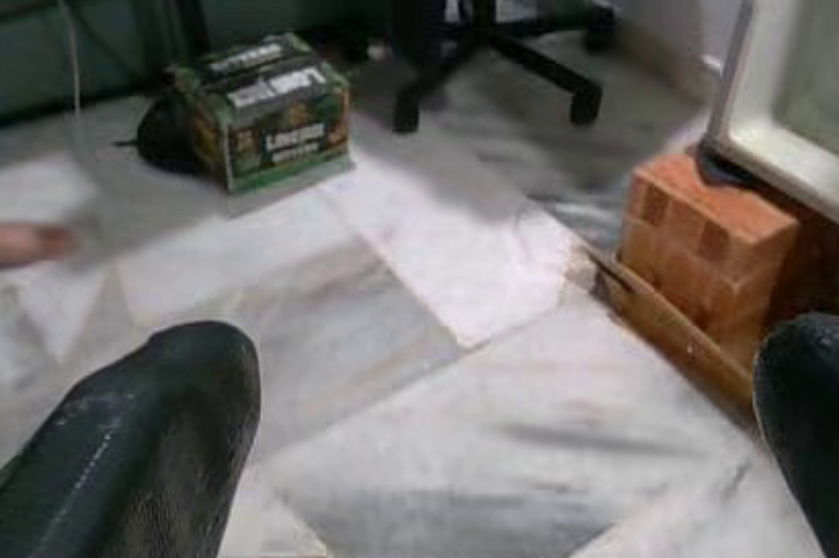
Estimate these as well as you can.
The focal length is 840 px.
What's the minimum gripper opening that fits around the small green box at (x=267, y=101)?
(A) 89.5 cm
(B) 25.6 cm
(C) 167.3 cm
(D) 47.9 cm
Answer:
B
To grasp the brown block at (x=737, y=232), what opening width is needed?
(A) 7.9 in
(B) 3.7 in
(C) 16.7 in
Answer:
B
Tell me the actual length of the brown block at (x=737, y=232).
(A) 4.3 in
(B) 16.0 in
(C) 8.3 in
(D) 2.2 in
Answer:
C
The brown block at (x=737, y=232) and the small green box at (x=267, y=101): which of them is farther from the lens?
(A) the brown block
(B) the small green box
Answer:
B
